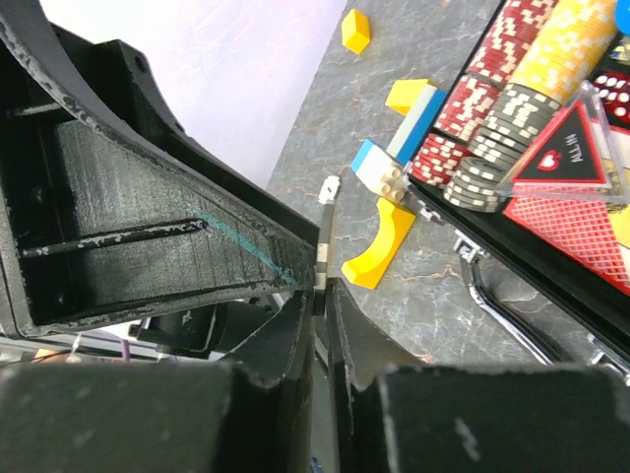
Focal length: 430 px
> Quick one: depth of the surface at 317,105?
61.1 cm
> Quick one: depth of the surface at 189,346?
43.5 cm
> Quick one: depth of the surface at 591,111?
20.7 cm
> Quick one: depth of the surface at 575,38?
22.2 cm
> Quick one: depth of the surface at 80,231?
13.0 cm
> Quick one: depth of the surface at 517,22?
25.9 cm
